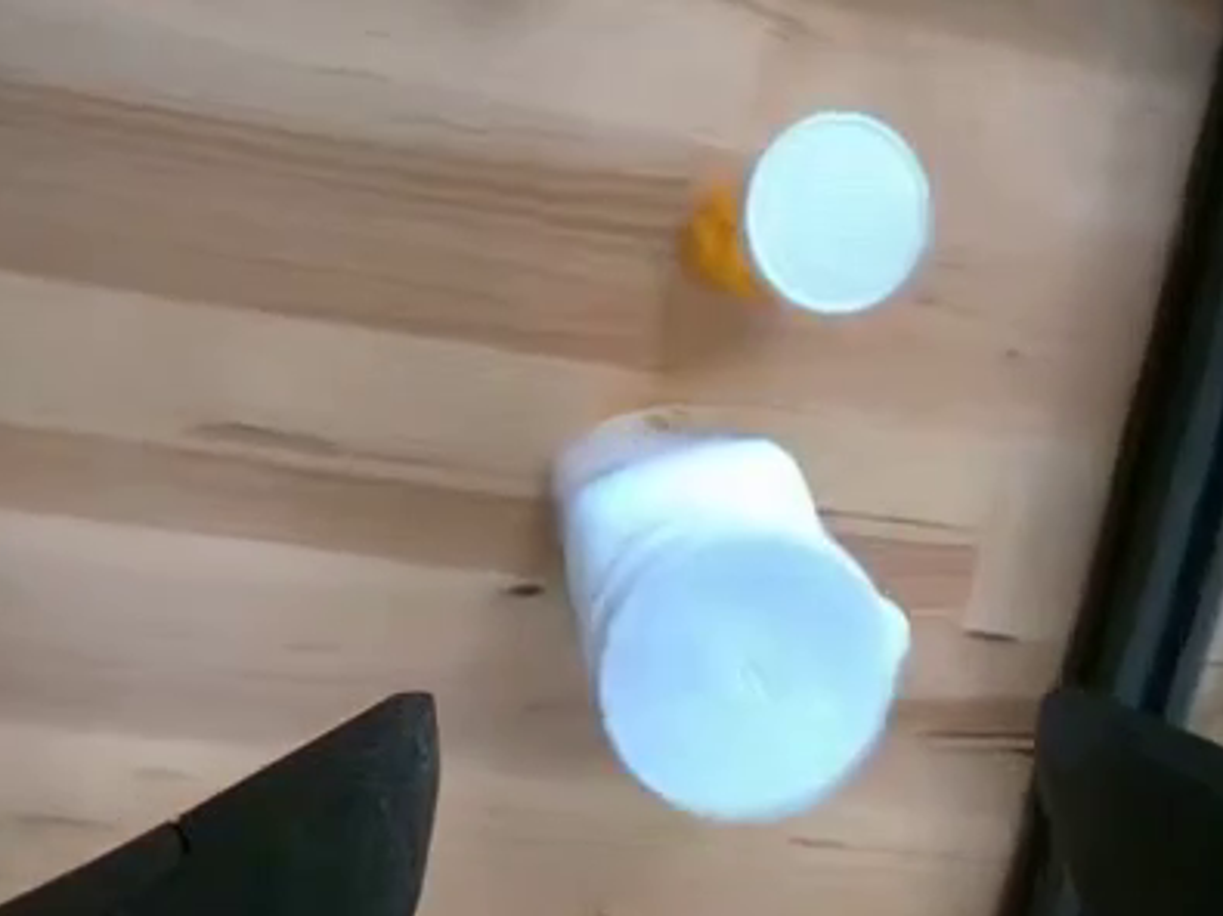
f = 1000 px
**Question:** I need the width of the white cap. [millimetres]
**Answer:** ~27 mm

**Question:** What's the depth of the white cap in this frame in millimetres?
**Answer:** ~137 mm

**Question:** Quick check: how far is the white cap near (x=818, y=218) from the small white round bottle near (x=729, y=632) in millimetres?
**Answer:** ~59 mm

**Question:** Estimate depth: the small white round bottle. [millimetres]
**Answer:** ~124 mm

